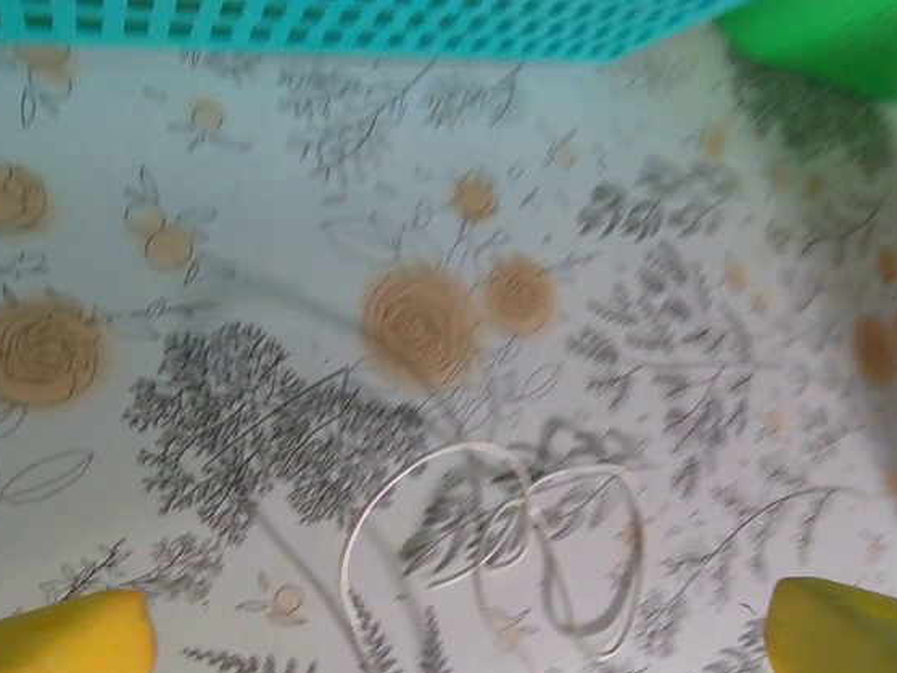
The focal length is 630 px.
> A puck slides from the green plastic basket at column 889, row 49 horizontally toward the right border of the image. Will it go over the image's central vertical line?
no
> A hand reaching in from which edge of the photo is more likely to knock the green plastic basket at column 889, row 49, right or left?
right
